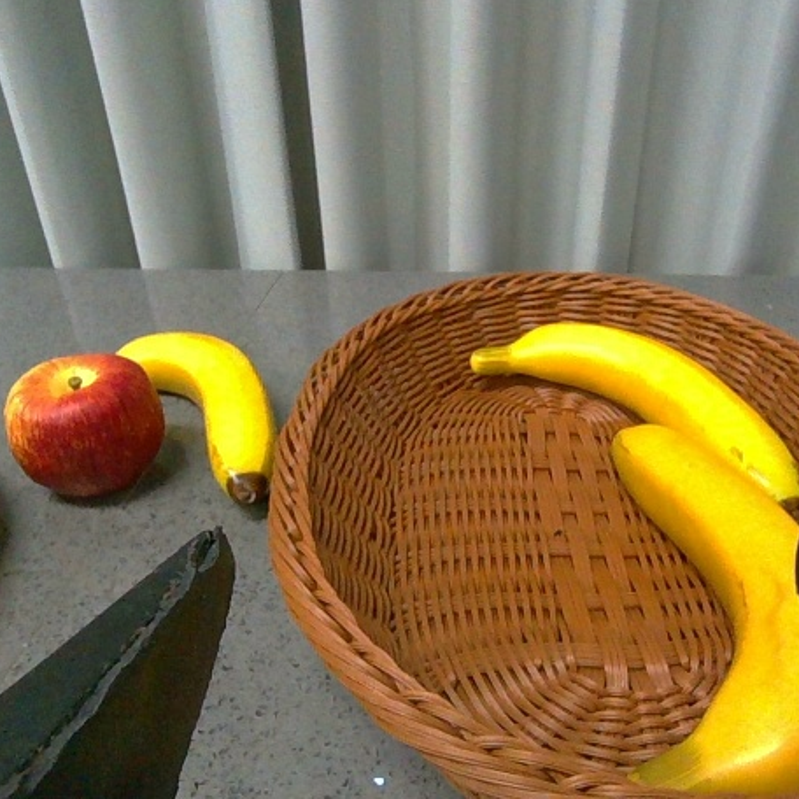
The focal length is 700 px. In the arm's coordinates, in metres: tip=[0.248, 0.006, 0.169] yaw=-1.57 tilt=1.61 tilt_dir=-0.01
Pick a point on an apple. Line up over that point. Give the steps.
Apple: pixel (83, 414)
Spot straight below the gripper: below the picture
Offset right in the picture ≈ -0.178 m
Offset up in the picture ≈ 0.206 m
Picture right, in the arm's axes = (cos(yaw), sin(yaw)) = (cos(-1.57), sin(-1.57)) = (0.001, -1.000)
Picture up, in the arm's axes = (-sin(yaw), cos(yaw)) = (1.000, 0.001)
Move = offset right * picture right + offset up * picture up = -0.178 * (0.001, -1.000) + 0.206 * (1.000, 0.001) = (0.206, 0.178) m
Goal = tip + move = (0.248, 0.006) + (0.206, 0.178) = (0.454, 0.184) m
Distance to move = sqrt(0.206^2 + 0.178^2) = 0.272 m
Already lined up (within 0.02 m)? 0.272 >= 0.02, so no
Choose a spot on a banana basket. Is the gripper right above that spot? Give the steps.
Banana basket: pixel (473, 572)
Spot straight below the gripper: below the picture
Offset right in the picture ≈ 0.003 m
Offset up in the picture ≈ 0.146 m
Picture right, in the arm's axes = (cos(yaw), sin(yaw)) = (cos(-1.57), sin(-1.57)) = (0.001, -1.000)
Picture up, in the arm's axes = (-sin(yaw), cos(yaw)) = (1.000, 0.001)
Move = offset right * picture right + offset up * picture up = 0.003 * (0.001, -1.000) + 0.146 * (1.000, 0.001) = (0.146, -0.003) m
Goal = tip + move = (0.248, 0.006) + (0.146, -0.003) = (0.394, 0.003) m
Distance to move = sqrt(0.146^2 + (-0.003)^2) = 0.146 m
Lined up (within 0.02 m)? 0.146 >= 0.02, so no
